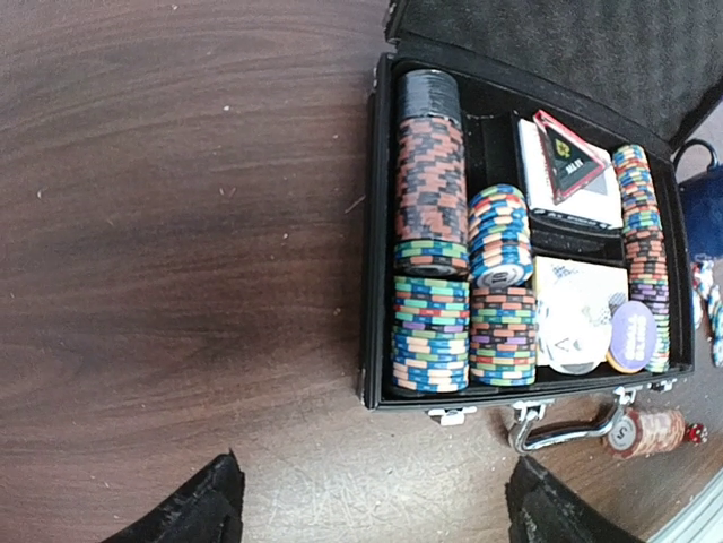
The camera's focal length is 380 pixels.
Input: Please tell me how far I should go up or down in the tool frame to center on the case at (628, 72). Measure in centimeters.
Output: 14.5 up
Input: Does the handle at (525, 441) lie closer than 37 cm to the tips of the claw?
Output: yep
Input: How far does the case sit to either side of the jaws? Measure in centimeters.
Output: 19.7 right
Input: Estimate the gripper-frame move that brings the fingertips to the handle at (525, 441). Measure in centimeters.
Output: 9.7 right, then 9.5 down, then 9.3 forward
